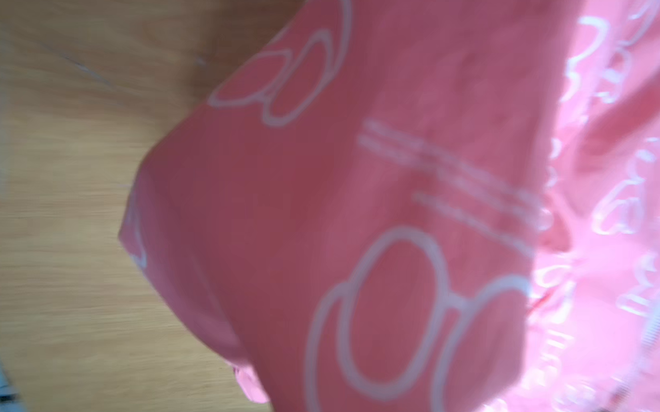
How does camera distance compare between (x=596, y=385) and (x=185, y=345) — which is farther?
(x=596, y=385)

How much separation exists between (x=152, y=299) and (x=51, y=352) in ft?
0.30

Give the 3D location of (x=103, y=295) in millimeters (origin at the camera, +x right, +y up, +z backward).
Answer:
(-166, -62, -190)

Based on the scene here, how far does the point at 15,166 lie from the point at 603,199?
37.1 cm

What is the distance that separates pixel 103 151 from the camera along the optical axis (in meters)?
0.15

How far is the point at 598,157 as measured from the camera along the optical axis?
6.67 inches

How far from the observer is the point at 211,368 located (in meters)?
0.23

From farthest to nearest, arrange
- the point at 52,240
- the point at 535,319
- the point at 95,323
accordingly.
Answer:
the point at 535,319
the point at 95,323
the point at 52,240

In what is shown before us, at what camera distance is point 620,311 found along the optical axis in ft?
0.81

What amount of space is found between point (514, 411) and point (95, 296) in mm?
412

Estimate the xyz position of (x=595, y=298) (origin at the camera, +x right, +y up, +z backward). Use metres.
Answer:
(0.233, -0.077, -0.238)

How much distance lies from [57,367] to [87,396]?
3.8cm

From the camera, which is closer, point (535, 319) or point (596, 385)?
point (535, 319)

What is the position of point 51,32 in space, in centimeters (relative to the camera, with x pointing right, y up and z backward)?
(-14.2, 8.3, -13.6)

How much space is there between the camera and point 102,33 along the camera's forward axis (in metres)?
0.14

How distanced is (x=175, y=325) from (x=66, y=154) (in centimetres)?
13.5

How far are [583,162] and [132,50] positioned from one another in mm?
269

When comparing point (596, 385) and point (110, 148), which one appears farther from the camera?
point (596, 385)

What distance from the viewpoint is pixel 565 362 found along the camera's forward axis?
0.873 feet

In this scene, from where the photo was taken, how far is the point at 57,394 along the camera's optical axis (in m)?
0.22

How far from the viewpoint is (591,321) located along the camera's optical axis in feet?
0.81

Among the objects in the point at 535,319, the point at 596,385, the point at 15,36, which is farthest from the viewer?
the point at 596,385

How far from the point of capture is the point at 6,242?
6.44 inches
